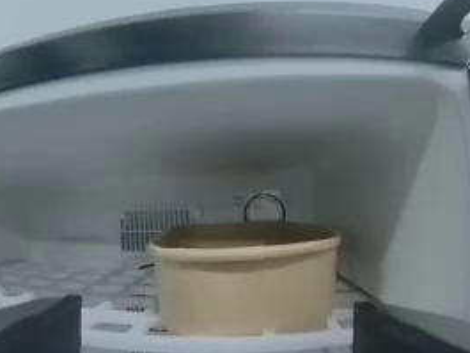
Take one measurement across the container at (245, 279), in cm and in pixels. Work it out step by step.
Real size ≈ 9.1 cm
Edges: (157, 283), (336, 269)
Apparent size = √((336 - 157)² + (283 - 269)²) = 180 px
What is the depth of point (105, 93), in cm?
10.1
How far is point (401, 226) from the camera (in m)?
0.119
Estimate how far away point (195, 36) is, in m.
0.095
